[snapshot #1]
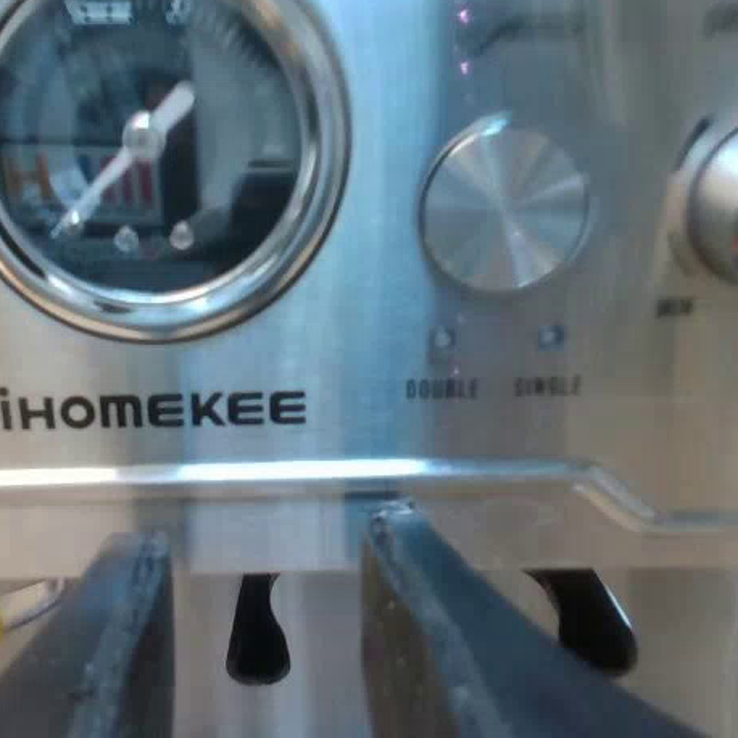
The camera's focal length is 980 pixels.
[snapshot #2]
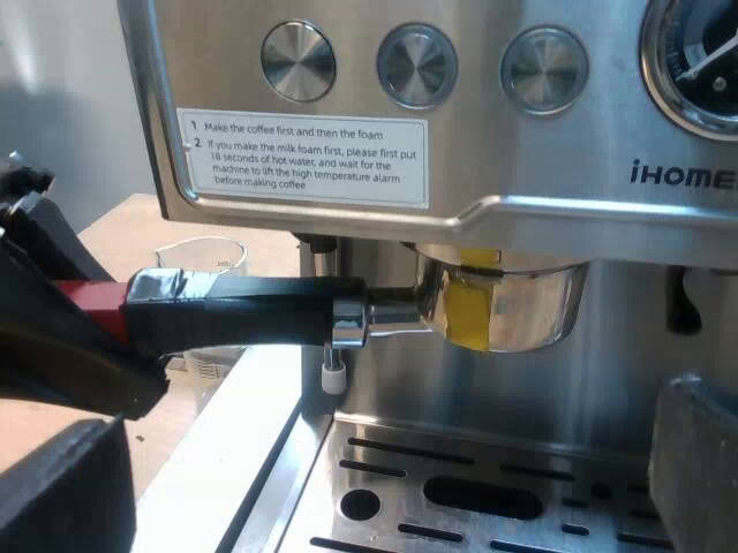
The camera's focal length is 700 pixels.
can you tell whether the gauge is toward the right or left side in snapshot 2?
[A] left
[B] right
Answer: [B] right
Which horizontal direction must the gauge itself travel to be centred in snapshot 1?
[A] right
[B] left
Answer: [A] right
